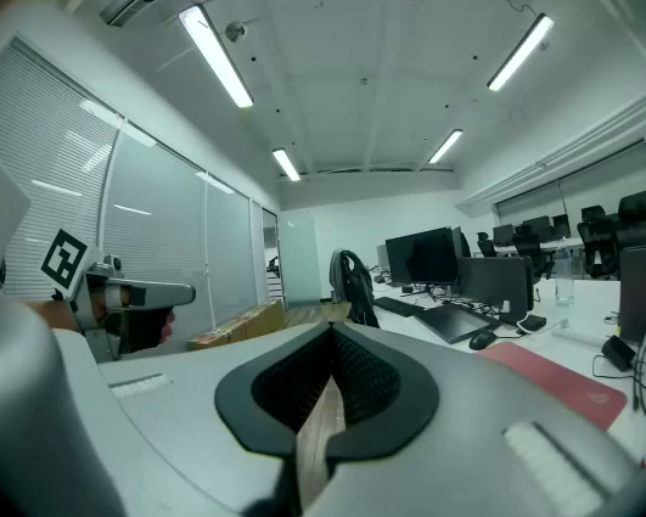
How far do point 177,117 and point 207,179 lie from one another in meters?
0.845

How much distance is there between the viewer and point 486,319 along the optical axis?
1.909ft

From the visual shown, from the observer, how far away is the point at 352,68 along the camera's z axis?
1.648m

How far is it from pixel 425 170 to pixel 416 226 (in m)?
1.688

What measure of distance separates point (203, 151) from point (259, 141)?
189.1cm

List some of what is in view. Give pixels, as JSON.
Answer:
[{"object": "pink strip", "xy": [556, 378]}]

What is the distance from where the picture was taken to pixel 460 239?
1.022 m

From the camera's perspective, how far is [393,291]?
5.149 feet

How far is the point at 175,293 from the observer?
186mm

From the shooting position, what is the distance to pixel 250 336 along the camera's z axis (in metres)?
2.205

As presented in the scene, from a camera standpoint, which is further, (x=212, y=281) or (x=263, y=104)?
(x=263, y=104)

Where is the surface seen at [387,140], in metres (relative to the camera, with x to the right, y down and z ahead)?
(1.390, -2.518, 3.296)

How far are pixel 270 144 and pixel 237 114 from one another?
1048 millimetres

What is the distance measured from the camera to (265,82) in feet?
6.141

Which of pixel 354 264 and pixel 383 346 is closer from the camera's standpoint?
pixel 383 346

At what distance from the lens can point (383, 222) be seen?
14.005 ft

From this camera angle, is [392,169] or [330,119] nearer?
[330,119]

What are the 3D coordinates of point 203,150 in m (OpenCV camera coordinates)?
(-1.569, -1.348, 1.880)
